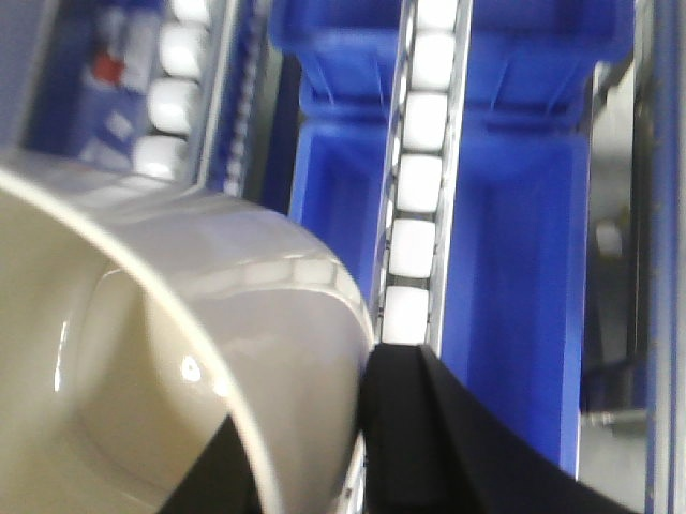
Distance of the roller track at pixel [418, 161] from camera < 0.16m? No.
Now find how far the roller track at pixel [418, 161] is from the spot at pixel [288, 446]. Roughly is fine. 0.23m.
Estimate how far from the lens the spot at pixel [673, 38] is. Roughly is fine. 0.35m.
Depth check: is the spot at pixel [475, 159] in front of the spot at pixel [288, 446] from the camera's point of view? No.
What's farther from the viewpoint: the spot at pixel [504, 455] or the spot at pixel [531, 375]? The spot at pixel [531, 375].
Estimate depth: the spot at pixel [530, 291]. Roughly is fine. 0.72m.
